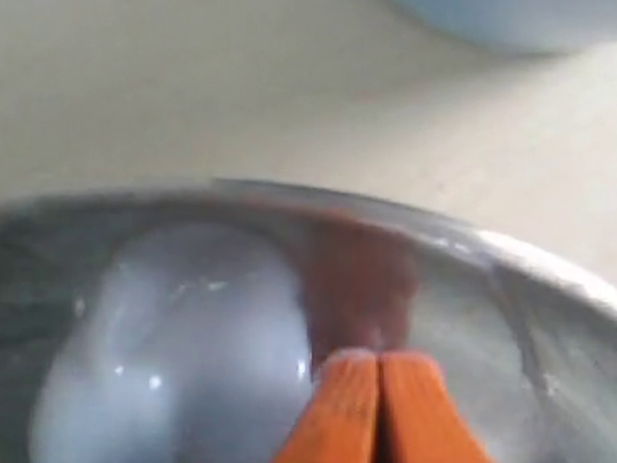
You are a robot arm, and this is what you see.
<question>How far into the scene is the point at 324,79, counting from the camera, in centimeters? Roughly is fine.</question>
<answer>The depth is 13 cm.</answer>
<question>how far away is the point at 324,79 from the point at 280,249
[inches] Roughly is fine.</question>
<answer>1 in or so.</answer>
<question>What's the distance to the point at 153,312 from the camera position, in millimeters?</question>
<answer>Roughly 122 mm from the viewpoint.</answer>
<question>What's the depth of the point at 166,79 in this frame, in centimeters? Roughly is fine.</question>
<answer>Approximately 12 cm.</answer>
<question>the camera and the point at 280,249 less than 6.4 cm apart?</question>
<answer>No.</answer>
